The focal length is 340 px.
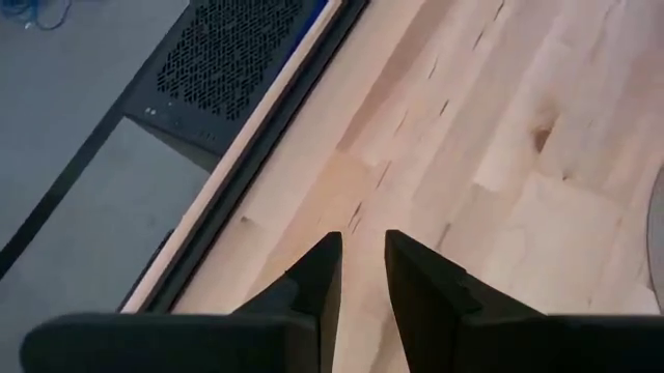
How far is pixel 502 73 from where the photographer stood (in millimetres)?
343

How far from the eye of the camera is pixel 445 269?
0.250 ft

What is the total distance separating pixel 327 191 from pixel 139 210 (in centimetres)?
117.5

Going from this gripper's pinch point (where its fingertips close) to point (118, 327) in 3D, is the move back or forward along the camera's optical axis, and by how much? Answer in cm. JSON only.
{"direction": "back", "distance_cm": 7.6}

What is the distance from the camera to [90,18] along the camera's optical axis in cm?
143.9

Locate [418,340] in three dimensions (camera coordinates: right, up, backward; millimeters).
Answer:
(20, -36, -79)

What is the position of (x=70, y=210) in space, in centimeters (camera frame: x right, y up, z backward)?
(-101.1, -8.0, -126.9)

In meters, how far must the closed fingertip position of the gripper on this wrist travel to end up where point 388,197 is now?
0.216

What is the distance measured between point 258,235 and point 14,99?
1.670 metres

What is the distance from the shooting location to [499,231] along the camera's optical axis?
30.5cm

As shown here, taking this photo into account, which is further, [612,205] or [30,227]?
[30,227]

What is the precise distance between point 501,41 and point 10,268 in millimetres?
1692

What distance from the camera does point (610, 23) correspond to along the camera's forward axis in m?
0.348

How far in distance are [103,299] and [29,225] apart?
0.431 meters

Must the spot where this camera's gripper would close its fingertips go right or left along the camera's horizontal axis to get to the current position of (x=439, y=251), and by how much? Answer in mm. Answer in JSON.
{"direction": "right", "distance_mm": 85}

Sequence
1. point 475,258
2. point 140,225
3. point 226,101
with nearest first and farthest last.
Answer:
point 475,258
point 226,101
point 140,225

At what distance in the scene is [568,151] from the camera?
0.318 m

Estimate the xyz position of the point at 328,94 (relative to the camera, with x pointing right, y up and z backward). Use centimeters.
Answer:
(-0.7, 10.0, -35.2)

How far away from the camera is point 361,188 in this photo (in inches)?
12.81

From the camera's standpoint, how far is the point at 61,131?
132.4 centimetres

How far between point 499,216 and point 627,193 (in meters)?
0.118

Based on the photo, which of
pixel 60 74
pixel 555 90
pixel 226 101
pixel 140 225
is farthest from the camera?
pixel 60 74

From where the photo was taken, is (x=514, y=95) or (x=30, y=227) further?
(x=30, y=227)

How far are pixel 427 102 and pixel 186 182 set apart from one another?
1.124m

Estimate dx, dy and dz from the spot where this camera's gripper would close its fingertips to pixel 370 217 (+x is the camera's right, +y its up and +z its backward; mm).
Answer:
(24, -7, -208)

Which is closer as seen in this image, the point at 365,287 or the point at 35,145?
the point at 365,287

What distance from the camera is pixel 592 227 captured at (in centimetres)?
30.0
